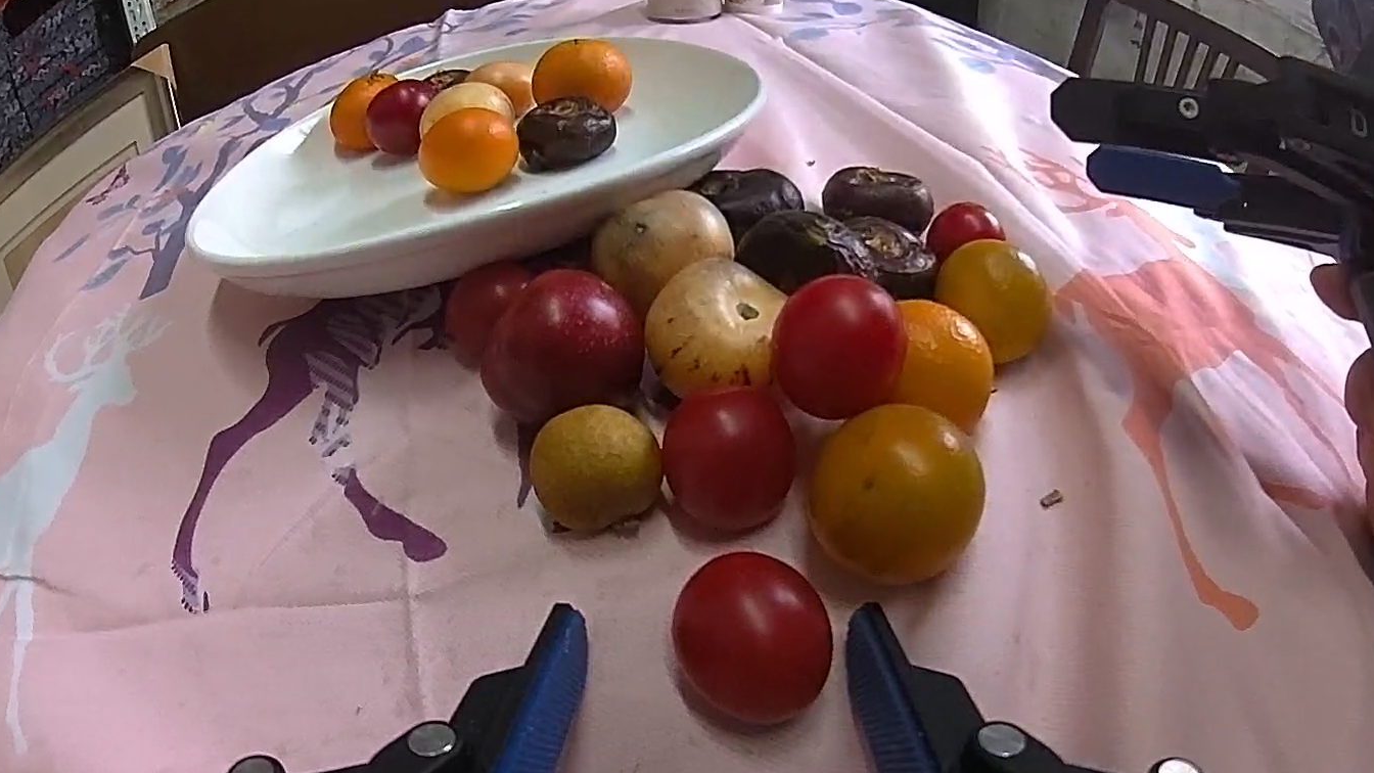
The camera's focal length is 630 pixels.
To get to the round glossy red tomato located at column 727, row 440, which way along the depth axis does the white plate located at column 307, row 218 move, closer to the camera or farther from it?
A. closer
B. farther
A
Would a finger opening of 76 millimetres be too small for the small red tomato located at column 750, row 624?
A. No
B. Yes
A
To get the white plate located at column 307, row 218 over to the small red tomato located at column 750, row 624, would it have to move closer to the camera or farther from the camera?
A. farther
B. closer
B
